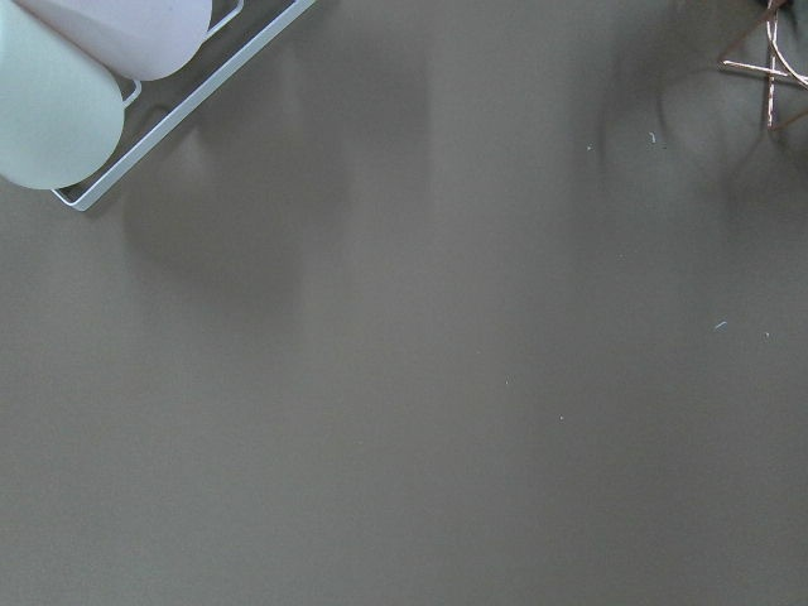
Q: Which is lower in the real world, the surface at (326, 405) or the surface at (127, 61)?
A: surface at (326, 405)
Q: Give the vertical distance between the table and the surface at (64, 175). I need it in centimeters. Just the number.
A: 9
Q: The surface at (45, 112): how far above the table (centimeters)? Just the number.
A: 12
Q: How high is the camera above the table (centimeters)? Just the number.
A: 38
